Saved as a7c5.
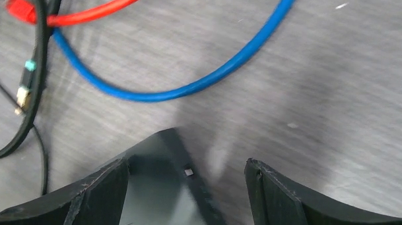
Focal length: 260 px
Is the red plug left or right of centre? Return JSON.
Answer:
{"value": "left"}
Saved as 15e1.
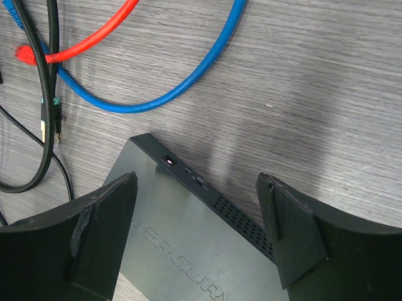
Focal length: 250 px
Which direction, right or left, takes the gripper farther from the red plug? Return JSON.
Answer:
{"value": "right"}
